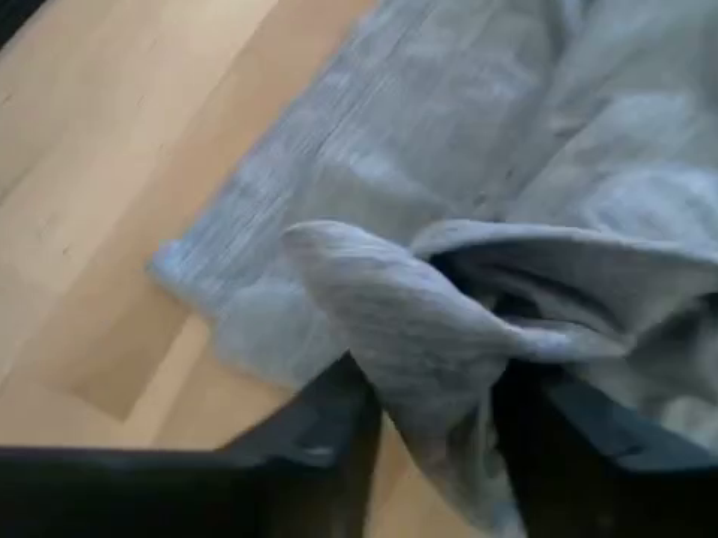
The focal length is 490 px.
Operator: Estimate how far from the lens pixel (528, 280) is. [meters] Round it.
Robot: Somewhere near 0.11 m.
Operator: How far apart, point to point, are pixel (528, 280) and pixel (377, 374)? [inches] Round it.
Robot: Somewhere around 2 in.
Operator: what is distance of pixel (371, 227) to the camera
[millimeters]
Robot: Somewhere near 182 mm.
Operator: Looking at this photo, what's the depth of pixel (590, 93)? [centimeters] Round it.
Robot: It's roughly 19 cm from the lens.
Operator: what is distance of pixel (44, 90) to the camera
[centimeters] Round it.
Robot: Somewhere near 21 cm.
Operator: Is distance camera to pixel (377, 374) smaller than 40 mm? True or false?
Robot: false
